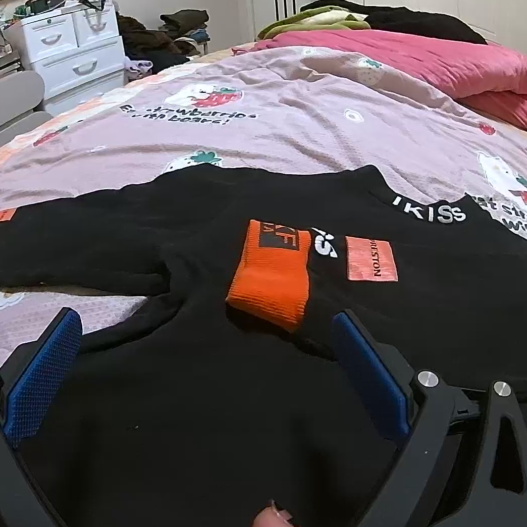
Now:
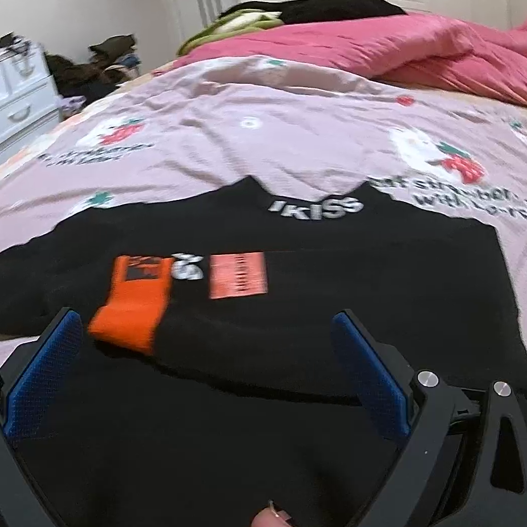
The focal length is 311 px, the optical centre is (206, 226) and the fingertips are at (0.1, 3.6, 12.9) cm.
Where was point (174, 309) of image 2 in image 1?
[318, 284]
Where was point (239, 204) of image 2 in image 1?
[359, 192]
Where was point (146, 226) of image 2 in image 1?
[264, 194]
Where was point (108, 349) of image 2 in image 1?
[241, 319]
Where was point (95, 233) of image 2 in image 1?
[208, 192]
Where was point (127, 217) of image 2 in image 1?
[243, 182]
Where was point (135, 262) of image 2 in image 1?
[269, 229]
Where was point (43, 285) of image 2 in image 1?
[144, 239]
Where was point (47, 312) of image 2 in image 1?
[158, 269]
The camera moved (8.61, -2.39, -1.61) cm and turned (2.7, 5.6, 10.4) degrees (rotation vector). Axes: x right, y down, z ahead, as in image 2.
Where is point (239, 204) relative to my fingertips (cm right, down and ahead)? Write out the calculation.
Same point in image 1: (359, 192)
Lens distortion: too large to triangulate
Depth ≈ 31.1 cm
Right of the camera = (x - centre x) * depth / focal length = (239 - 206) * 31.1 / 311 = 3.3 cm
Down from the camera = (y - centre y) * depth / focal length = (204 - 226) * 31.1 / 311 = -2.2 cm
From the fingertips = (right, down, depth) - fingertips = (3.3, -2.2, 31.1) - (0.1, 3.6, 12.9) = (3.2, -5.8, 18.2) cm
Between the fingers? no
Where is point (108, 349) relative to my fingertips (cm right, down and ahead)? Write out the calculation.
Same point in image 1: (241, 319)
Lens distortion: too large to triangulate
Depth ≈ 20.8 cm
Right of the camera ≈ -7.2 cm
Down from the camera ≈ 9.0 cm
From the fingertips = (right, down, depth) - fingertips = (-7.2, 9.0, 20.8) - (0.1, 3.6, 12.9) = (-7.3, 5.4, 7.9) cm
Between the fingers? no
